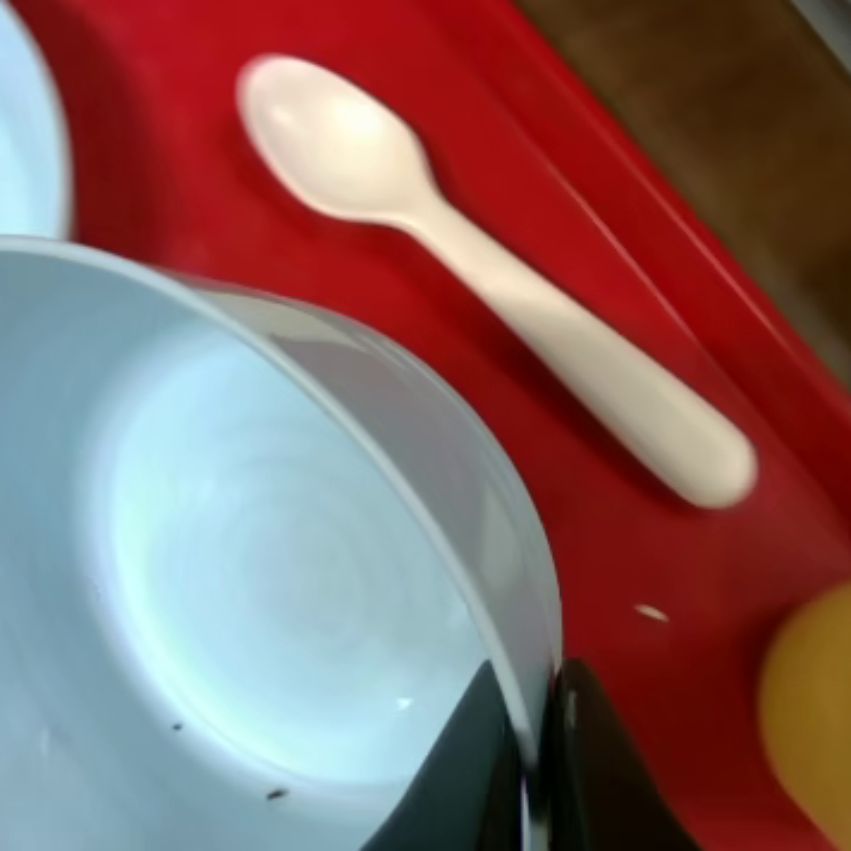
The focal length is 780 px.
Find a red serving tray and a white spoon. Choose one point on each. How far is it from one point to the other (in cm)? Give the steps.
Red serving tray: at (185, 206), depth ≈ 19.9 cm
White spoon: at (338, 147), depth ≈ 19.4 cm
Difference in the image plane ≈ 4.3 cm
Depth difference = 19.9 − 19.4 = 0.5 cm
Total distance = √(difference in the image plane² + depth difference²) = √(4.3² + 0.5²) = 4.3 cm
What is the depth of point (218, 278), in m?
0.195
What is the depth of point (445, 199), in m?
0.203
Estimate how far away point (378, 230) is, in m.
0.200
